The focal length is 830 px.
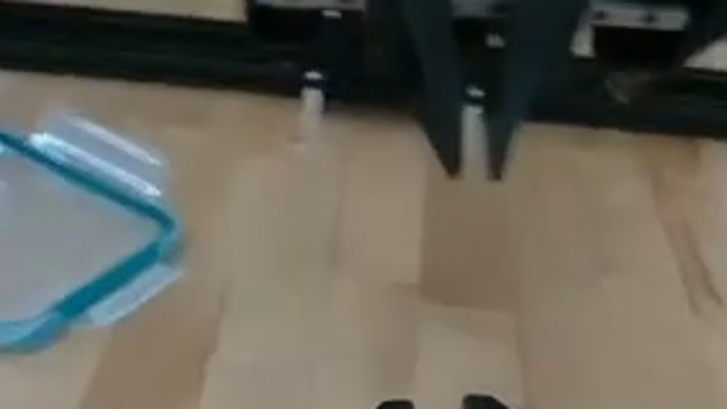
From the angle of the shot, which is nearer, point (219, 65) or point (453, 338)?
point (453, 338)

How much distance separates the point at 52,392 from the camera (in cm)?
34.8

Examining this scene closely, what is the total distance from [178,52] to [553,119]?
0.26m

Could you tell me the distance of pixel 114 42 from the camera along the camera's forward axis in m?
0.60

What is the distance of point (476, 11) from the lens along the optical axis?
335 millimetres

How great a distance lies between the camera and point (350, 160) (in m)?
0.52

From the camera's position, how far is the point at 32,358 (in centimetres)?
36.3

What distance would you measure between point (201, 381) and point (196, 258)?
88 mm

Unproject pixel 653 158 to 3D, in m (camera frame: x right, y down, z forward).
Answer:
(0.191, -0.029, 0.556)

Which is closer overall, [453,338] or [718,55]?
[453,338]

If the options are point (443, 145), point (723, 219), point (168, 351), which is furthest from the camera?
point (723, 219)

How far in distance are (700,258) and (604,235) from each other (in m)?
0.05

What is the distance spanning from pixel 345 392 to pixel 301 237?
0.11 meters

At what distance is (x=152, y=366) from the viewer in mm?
364

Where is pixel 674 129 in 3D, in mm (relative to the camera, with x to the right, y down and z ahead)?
(214, -50, 583)

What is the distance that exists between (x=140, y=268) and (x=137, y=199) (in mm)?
54

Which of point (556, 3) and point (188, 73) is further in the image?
point (188, 73)

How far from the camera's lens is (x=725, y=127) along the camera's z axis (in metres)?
0.58

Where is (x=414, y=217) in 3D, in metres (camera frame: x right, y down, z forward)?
(0.029, 0.008, 0.478)

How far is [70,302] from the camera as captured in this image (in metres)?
0.38

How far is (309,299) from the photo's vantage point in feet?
1.35

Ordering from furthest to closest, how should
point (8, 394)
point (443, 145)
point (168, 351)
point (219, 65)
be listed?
point (219, 65)
point (168, 351)
point (8, 394)
point (443, 145)

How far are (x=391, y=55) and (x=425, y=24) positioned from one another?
2.8cm
